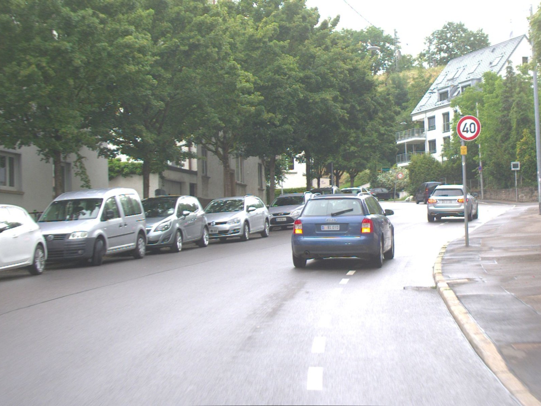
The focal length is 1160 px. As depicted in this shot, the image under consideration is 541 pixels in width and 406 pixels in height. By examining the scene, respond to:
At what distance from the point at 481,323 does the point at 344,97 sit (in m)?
45.1

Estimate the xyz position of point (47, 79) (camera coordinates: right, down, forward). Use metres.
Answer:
(-5.78, -3.17, 30.05)

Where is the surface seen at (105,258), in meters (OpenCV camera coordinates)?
(-3.78, 1.26, 26.51)

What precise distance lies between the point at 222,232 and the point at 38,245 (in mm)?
14187

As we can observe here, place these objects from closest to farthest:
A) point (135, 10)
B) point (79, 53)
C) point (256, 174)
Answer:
point (79, 53) < point (135, 10) < point (256, 174)

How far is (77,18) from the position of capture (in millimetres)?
29034

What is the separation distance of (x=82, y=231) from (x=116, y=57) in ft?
18.4

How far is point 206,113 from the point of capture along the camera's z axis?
1597 inches

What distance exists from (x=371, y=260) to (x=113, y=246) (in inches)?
299

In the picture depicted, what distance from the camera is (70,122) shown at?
97.6ft

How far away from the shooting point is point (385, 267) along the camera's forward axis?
71.7 feet

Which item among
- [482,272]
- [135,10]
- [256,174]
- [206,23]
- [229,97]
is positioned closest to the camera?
[482,272]

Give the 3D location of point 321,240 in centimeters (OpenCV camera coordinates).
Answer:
(92, 67, 2118)

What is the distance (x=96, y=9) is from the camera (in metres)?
30.2

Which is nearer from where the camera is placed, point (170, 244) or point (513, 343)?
point (513, 343)

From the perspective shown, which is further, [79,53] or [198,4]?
[198,4]

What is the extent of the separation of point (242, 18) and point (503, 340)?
118ft

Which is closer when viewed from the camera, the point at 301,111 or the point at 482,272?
the point at 482,272

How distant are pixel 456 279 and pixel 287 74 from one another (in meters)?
28.4

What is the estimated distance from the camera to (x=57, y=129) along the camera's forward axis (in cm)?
3042

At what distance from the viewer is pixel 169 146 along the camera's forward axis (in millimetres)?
39975

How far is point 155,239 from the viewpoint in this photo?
29700 millimetres

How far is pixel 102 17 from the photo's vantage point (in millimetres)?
30020
